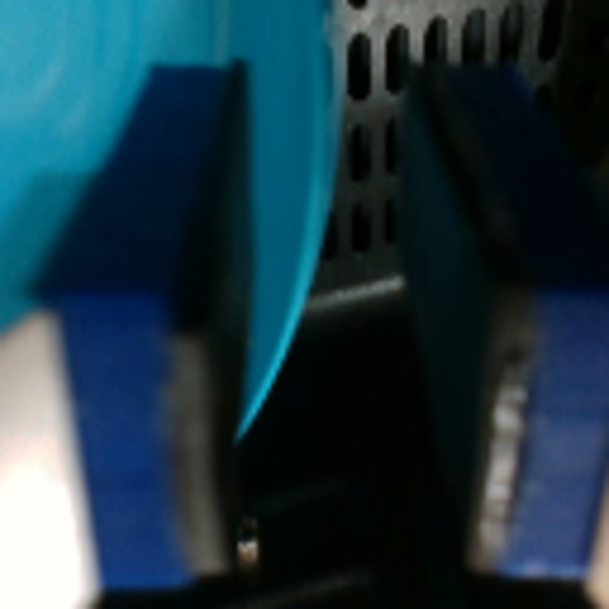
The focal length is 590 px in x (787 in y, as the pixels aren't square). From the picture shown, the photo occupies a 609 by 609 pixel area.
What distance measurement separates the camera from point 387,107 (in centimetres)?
27.1

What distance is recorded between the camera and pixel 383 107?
0.27 m

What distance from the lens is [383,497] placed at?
314 millimetres

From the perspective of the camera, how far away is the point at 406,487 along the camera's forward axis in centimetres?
31.4
